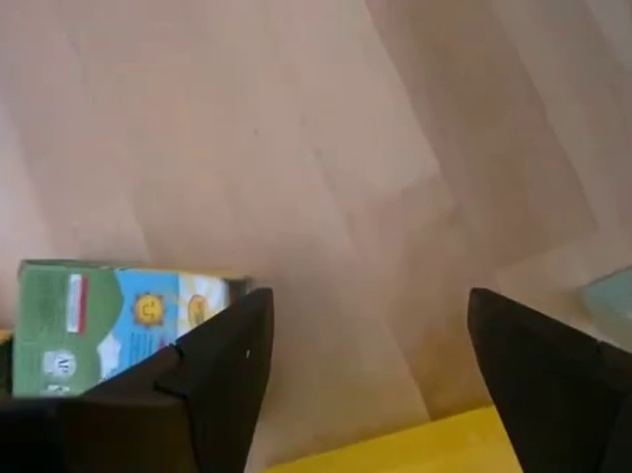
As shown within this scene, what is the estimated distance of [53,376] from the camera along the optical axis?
0.595 ft

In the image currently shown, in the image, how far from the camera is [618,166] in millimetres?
155

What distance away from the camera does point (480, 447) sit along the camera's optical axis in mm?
164

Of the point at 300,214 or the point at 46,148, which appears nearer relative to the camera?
the point at 300,214

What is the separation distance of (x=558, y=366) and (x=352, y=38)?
15.3 centimetres

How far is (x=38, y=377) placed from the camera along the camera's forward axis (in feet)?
0.590

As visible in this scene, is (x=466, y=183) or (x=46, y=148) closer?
(x=466, y=183)

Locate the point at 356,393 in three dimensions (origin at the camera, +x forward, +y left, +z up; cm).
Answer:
(17.6, -1.7, -6.5)

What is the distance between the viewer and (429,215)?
0.561 feet

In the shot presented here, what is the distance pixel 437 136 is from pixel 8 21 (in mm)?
216

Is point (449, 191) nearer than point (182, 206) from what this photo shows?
Yes

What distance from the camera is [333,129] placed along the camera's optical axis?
0.591 feet

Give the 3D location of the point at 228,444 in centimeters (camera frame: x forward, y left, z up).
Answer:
(7.6, 1.5, -3.7)

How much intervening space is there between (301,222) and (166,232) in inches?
2.49

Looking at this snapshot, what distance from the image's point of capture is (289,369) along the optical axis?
18.3cm

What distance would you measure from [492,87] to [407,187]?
52mm

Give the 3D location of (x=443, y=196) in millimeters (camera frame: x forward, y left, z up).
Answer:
(170, -52, 16)

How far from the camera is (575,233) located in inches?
6.23

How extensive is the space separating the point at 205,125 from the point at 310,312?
0.095 meters

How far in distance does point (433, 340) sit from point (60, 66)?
0.214 meters

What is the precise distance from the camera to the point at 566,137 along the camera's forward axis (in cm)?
15.9
